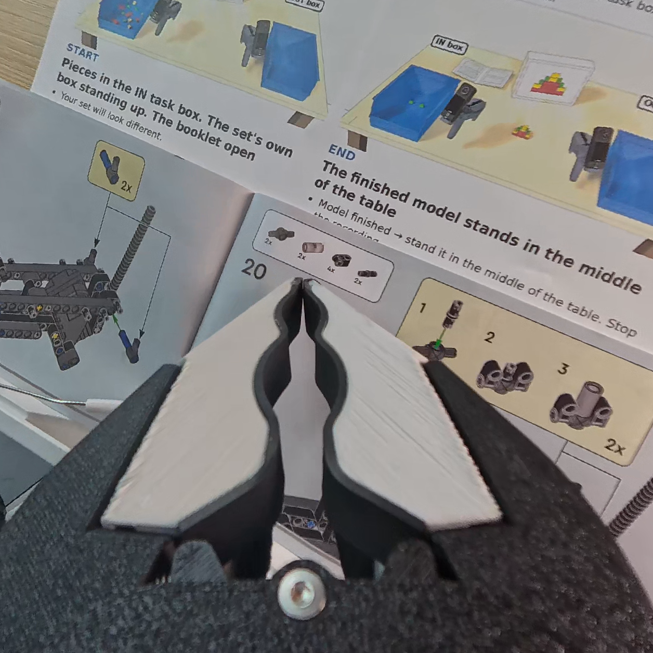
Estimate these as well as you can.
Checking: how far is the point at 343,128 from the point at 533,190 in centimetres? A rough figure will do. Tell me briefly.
7 centimetres or so.
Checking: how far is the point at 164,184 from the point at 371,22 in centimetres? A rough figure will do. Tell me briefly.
10 centimetres or so.
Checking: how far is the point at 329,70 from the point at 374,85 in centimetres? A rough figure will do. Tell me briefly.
2 centimetres or so.
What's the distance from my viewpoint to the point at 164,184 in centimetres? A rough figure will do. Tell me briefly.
17 centimetres.
